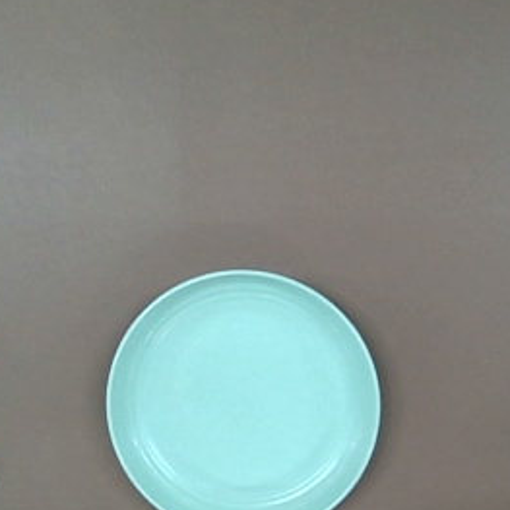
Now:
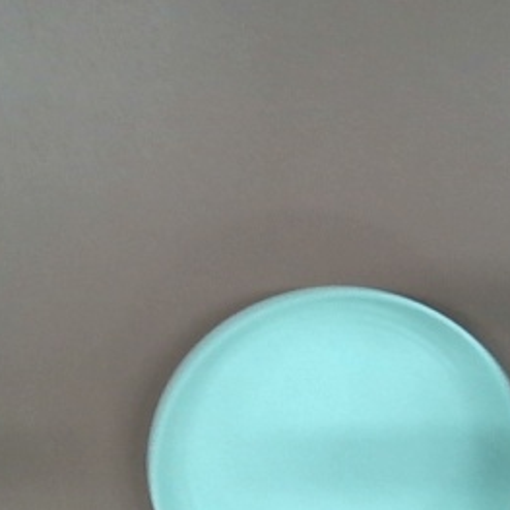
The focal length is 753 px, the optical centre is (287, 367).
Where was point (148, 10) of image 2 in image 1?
[103, 94]
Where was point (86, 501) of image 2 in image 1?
[67, 442]
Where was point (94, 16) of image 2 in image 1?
[67, 100]
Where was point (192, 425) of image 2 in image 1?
[140, 378]
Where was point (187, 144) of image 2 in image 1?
[131, 181]
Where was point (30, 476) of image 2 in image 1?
[26, 424]
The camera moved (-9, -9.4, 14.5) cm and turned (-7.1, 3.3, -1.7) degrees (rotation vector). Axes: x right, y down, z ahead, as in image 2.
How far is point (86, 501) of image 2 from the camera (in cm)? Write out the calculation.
In image 1: (67, 442)
Lens distortion: small
With the camera's turn undone = (67, 442) rotated by (7.1, -3.3, 1.7) degrees = (19, 342)
Shift in y = 342 - 501 = -159 px
Pixels from centre = 342 - 367 = -25 px
Depth = (focal length * move down - pixels from centre * move ahead) / shift = (753 * (-9.4) - (-25) * 14.5) / (-159) = (-7078.2 - (-362.5)) / (-159) = -6715.7 / (-159) = 42.2 cm
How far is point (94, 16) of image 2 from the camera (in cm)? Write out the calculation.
In image 1: (67, 100)
Lens distortion: small
With the camera's turn undone = (67, 100) rotated by (7.1, -3.3, 1.7) degrees = (15, -25)
Shift in x = 15 - 94 = -79 px
Pixels from centre = 15 - 287 = -272 px
Depth = (focal length * move right - pixels from centre * move ahead) / shift = (753 * (-9) - (-272) * 14.5) / (-79) = (-6777 - (-3944)) / (-79) = -2833 / (-79) = 35.9 cm
